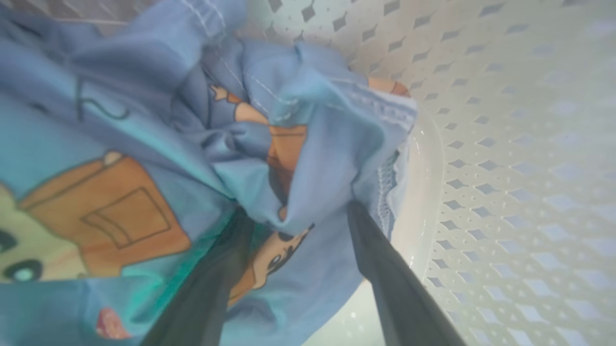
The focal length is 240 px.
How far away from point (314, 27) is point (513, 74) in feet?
0.293

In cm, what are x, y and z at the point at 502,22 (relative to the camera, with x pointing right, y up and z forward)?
(6.9, 5.9, 8.0)

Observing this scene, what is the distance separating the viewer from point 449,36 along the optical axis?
95 mm

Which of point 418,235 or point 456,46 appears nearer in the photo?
point 456,46

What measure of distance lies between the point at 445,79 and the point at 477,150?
43 millimetres

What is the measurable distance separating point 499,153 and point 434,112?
0.041 meters

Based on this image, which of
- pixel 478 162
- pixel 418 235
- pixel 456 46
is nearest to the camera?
pixel 456 46

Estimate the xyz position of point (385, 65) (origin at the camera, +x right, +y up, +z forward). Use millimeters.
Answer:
(41, 64, 124)

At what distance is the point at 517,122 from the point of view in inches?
4.11

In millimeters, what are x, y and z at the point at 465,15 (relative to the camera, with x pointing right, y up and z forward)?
(58, 63, 83)

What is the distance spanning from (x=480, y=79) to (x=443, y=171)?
0.194 feet

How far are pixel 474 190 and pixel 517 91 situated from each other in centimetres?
5.5

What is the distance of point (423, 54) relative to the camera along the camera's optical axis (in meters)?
0.109

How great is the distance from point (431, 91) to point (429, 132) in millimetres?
32

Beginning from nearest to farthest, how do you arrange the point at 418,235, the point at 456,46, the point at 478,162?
the point at 456,46 < the point at 478,162 < the point at 418,235

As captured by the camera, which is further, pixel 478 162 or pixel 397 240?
pixel 397 240

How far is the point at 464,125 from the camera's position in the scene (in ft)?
0.418

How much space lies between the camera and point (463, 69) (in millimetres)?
105

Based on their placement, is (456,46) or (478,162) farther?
(478,162)

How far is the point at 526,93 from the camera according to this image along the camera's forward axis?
0.094 meters

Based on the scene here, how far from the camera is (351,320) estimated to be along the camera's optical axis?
16.1 cm

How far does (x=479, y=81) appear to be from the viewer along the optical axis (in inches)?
4.11

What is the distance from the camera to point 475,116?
11.9 cm
